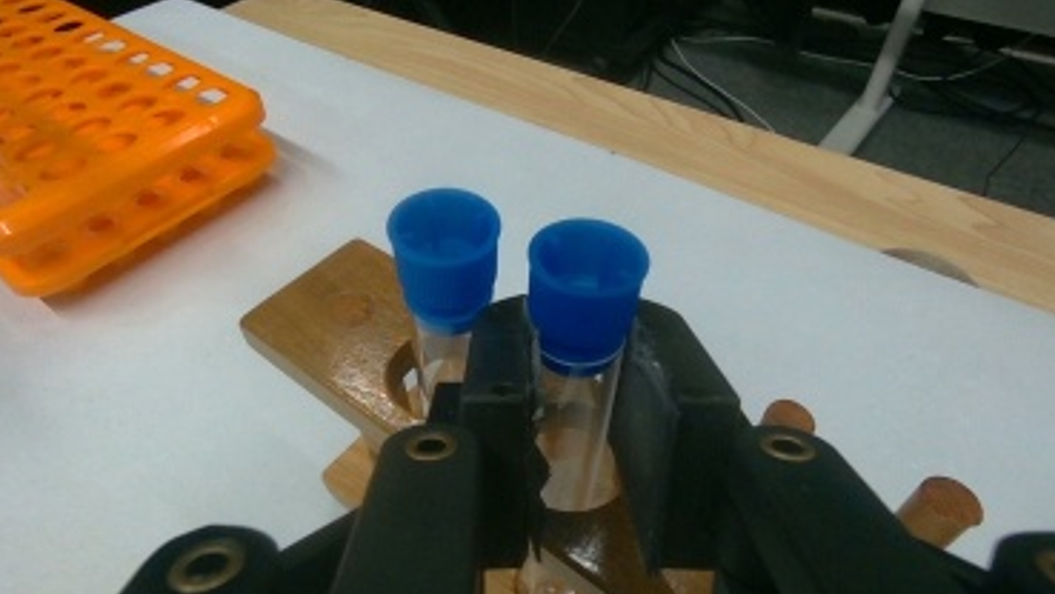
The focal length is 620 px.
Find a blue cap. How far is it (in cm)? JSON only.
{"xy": [441, 227], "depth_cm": 8.0}
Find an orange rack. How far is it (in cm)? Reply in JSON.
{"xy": [121, 129], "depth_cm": 26.3}
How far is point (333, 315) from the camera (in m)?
0.133
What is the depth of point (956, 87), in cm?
153.9
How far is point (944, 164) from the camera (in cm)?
133.3
